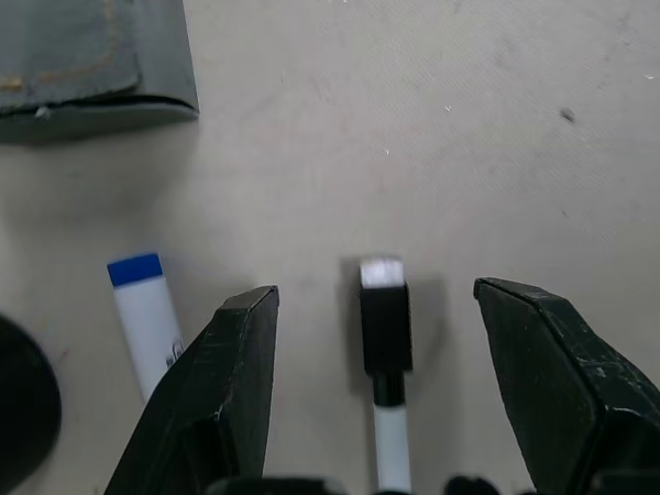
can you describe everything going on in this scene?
two dark gripper fingers reach in from the bottom over a pale, slightly scuffed surface, with a black and white marker-like object between them. to the left there's a white stick-shaped item with a blue end, partly hidden by a finger, and a round black object at the edge. a grey fabric-looking item with stitching sits in the top left corner.
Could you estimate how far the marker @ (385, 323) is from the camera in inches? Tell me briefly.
The depth is 4.3 in.
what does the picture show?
it's a close-up from a gripper with its dark fingers open around a slim black and white object, with a few other items off to the left on a light surface.
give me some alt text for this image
black gripper fingers on either side of a black and white pen-like object on a pale surface.
